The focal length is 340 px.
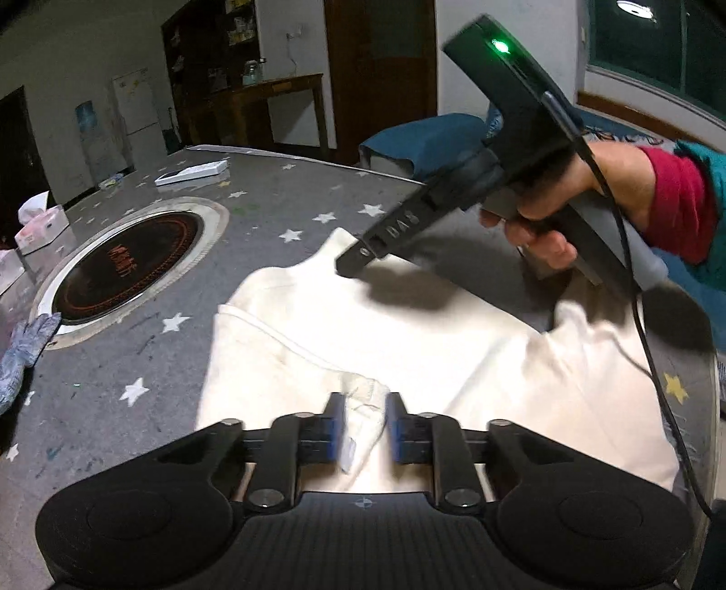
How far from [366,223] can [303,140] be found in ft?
8.818

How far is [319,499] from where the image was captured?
62 millimetres

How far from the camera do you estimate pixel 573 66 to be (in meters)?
1.064

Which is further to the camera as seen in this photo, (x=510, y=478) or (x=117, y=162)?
(x=117, y=162)

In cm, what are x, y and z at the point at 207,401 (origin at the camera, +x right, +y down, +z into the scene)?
(-8.3, 4.3, 16.0)

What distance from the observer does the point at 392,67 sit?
5.855ft

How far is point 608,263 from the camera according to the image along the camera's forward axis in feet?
0.547

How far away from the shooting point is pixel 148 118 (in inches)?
118.33

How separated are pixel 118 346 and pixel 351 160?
250.0 cm

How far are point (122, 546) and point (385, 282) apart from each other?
226 millimetres

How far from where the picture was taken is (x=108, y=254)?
1.199ft

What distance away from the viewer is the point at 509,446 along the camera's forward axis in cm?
7.9

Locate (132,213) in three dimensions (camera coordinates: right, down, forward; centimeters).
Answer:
(-40.0, -18.1, 45.8)

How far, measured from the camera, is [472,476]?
6.8cm

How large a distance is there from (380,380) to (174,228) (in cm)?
36.4

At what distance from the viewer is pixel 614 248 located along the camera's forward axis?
0.520 feet

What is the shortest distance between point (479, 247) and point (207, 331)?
24.1 centimetres

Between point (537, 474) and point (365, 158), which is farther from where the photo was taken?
point (365, 158)

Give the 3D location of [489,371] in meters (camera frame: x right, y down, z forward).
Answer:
(0.070, 0.030, 0.178)

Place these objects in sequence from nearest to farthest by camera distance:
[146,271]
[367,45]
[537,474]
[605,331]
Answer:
[537,474], [605,331], [146,271], [367,45]

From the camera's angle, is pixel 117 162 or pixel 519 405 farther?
pixel 117 162

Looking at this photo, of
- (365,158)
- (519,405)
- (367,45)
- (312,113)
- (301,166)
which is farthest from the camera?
(312,113)

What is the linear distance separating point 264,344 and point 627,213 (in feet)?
0.784
